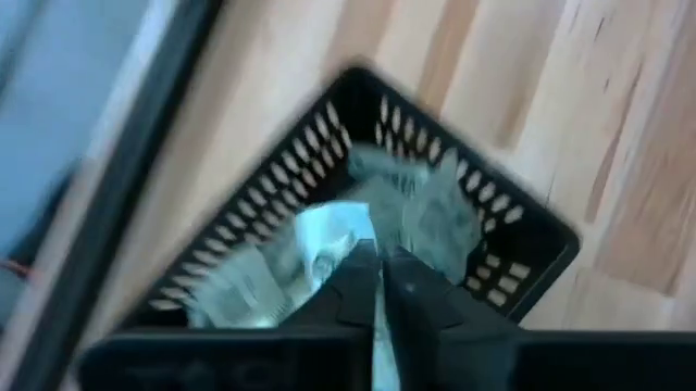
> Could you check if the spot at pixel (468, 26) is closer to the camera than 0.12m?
no
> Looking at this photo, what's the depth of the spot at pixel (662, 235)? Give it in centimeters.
17.0cm
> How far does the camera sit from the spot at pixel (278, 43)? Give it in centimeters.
20.7cm
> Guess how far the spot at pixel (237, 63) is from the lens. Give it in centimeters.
20.8cm
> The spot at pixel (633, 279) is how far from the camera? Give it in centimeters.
16.9cm
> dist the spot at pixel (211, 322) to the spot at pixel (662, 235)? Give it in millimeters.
218mm
